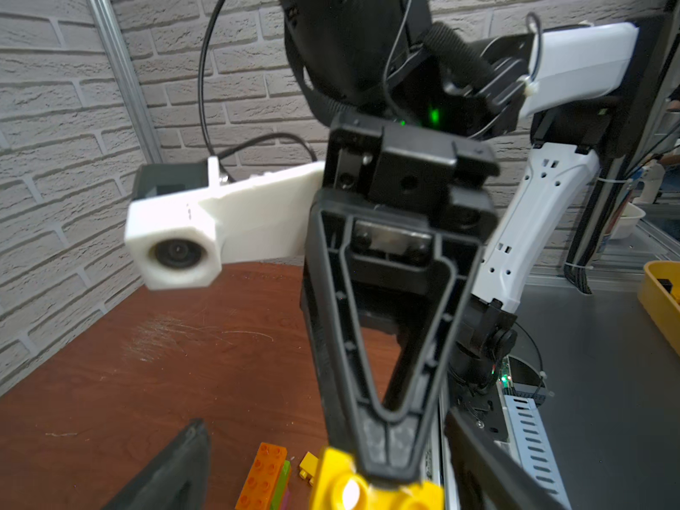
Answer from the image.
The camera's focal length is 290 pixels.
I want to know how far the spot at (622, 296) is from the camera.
0.583 m, roughly.

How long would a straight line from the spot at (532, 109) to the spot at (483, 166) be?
It comes to 0.199 m.

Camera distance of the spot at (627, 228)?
Estimated at 0.723 m.

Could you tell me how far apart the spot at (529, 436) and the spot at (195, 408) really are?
Roughly 0.481 m in a straight line.

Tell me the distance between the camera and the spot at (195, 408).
Looks like 0.439 m.

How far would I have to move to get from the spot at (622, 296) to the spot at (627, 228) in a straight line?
My estimate is 0.241 m.

